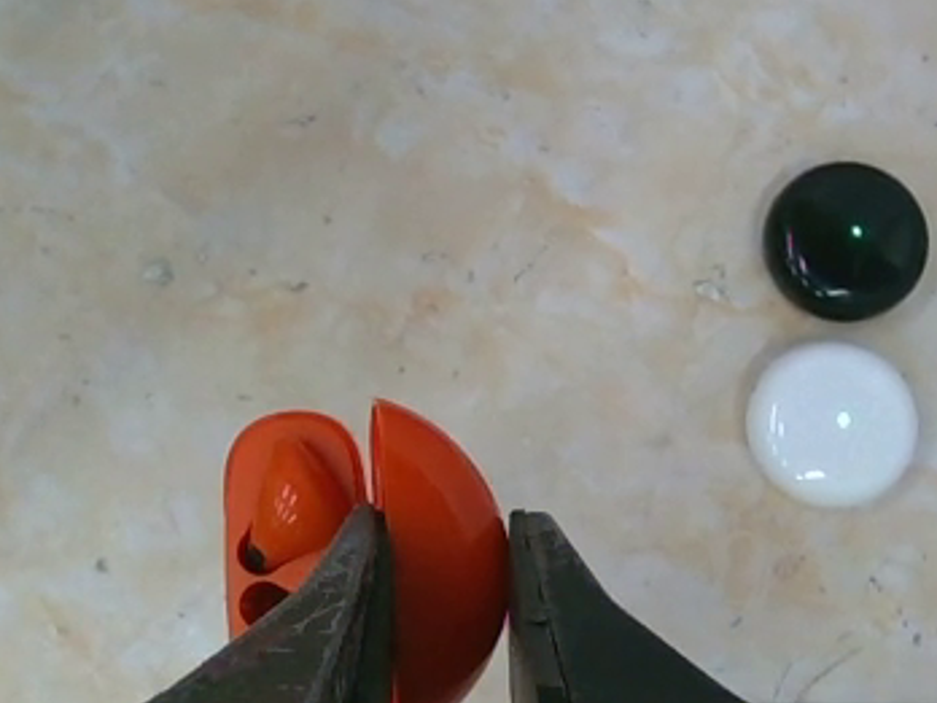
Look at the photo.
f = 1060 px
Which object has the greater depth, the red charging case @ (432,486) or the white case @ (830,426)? The white case.
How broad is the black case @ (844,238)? 4.8 centimeters.
